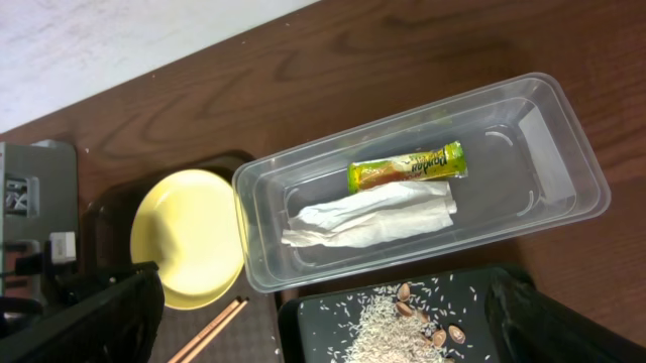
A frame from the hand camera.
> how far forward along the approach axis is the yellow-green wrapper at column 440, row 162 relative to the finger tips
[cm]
26.8
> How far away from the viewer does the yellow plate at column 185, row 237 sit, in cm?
46.2
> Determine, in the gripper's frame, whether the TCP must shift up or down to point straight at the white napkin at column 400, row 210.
down
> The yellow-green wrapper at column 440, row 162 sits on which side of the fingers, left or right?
right
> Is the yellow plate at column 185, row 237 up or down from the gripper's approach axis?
down
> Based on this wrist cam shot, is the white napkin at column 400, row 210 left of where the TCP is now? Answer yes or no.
no
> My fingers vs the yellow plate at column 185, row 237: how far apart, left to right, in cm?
19.3 left
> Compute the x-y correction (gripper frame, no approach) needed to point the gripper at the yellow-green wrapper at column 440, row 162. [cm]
13.2 right; 6.2 down
